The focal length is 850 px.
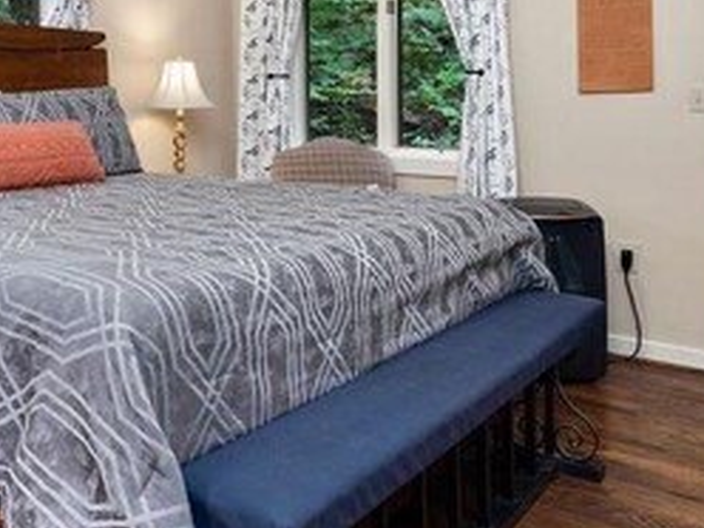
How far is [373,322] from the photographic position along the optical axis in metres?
2.02

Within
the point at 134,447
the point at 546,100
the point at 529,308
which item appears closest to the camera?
the point at 134,447

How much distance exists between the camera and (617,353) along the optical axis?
4098 millimetres

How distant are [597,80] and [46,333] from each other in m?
3.14

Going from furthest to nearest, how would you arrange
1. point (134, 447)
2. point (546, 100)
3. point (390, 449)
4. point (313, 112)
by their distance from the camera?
1. point (313, 112)
2. point (546, 100)
3. point (390, 449)
4. point (134, 447)

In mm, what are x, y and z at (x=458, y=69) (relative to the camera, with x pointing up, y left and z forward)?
(1002, -525, 4407)

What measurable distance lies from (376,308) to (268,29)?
9.88 feet

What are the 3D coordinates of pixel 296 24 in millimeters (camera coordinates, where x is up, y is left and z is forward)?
(1333, 307, 4618)

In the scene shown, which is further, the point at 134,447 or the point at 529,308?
the point at 529,308

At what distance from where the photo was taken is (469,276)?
2.49 metres

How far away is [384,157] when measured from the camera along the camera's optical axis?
4290 millimetres

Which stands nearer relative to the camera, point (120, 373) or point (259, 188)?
point (120, 373)

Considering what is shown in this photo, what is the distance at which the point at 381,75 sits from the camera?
4583 mm

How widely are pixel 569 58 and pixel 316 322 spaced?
2.66 m

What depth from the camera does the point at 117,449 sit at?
132 cm

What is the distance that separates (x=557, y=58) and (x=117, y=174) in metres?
2.07

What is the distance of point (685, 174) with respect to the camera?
3.84 metres

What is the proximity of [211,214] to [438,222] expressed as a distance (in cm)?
62

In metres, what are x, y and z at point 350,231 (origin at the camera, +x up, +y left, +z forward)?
(0.09, 0.01, 2.12)

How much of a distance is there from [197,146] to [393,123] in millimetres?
1101

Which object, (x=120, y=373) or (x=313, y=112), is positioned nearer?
(x=120, y=373)

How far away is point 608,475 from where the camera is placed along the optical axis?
283 cm

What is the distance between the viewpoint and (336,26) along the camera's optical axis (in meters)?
4.73
